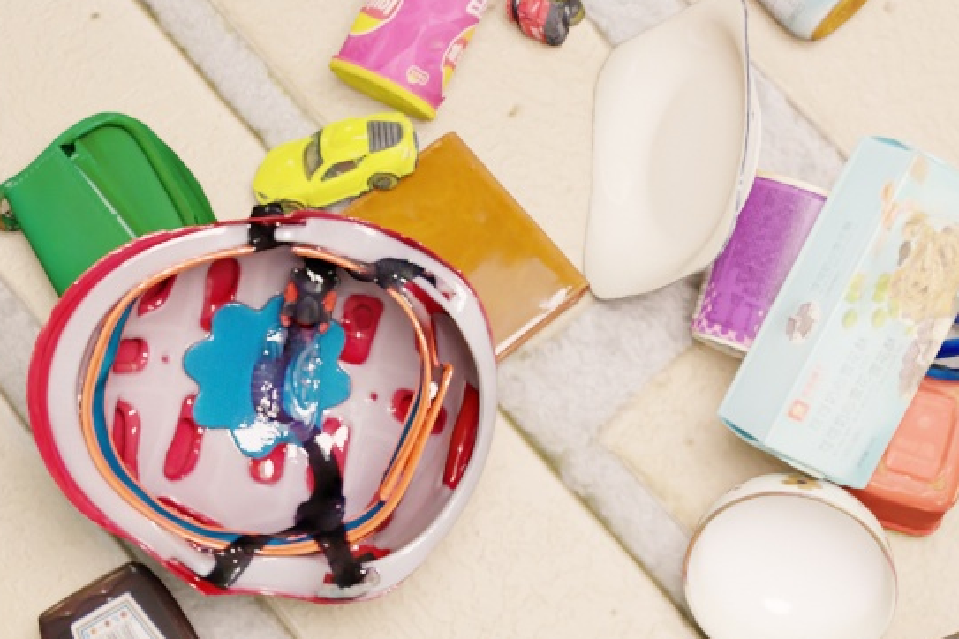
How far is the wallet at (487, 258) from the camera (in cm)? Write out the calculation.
Edges: (401, 177), (540, 333)
True size ≈ 12.4 cm
Size in pixels = sqrt((540 - 401)^2 + (333 - 177)^2) = 209 px
Focal length ≈ 1620 px
Distance = focal length * true size / size in pixels = 1620 * 12.4 / 209 = 96.1 cm
